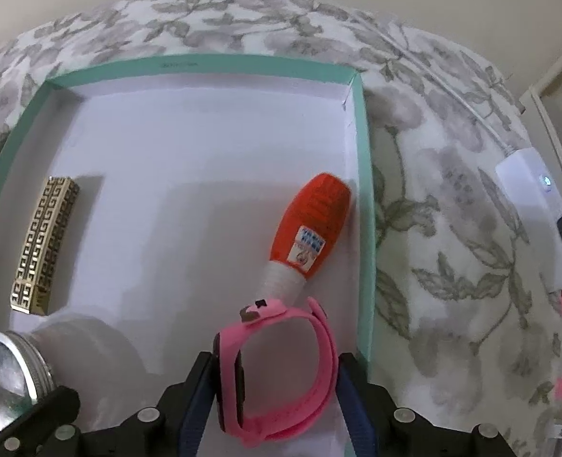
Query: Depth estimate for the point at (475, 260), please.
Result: Roughly 16.1 cm.
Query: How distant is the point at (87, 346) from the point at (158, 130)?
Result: Approximately 13.3 cm.
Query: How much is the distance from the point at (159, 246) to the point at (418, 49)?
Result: Around 30.5 cm, point to point.
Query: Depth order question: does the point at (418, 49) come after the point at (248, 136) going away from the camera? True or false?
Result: true
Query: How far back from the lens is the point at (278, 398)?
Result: Somewhere near 12.0 cm.
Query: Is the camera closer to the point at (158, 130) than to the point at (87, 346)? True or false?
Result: false
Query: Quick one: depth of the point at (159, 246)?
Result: It's roughly 14.1 cm from the lens.
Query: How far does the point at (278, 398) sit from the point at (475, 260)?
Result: Approximately 14.7 cm.
